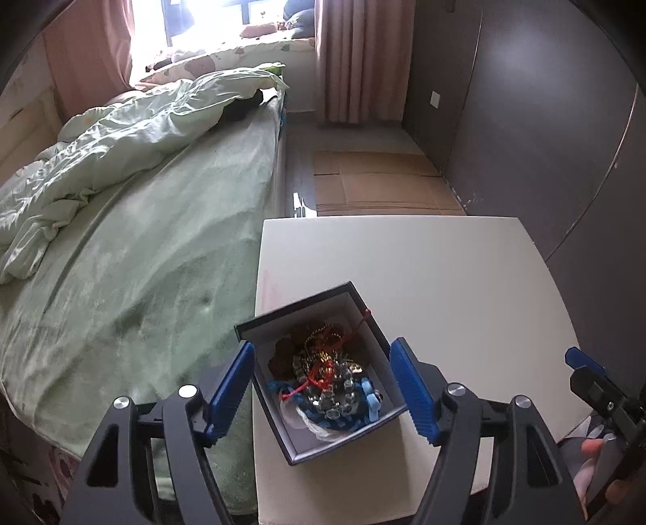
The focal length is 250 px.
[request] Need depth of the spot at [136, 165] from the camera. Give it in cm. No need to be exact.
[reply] Approximately 43 cm.
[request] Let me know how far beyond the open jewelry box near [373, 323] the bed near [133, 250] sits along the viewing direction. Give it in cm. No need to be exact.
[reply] 11 cm farther.
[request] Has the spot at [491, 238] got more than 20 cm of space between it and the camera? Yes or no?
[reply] yes
